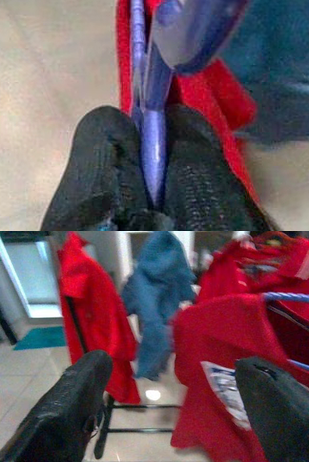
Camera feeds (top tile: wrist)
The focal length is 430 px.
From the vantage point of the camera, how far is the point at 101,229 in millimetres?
58

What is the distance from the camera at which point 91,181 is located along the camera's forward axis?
0.217ft

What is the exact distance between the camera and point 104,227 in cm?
5.9

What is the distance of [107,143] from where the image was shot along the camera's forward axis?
7.4 cm

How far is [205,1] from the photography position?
6.1 centimetres

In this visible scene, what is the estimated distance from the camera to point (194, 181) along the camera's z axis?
0.226ft

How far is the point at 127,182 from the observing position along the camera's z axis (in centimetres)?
6.7

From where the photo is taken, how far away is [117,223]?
6.0cm

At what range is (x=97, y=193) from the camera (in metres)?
0.064
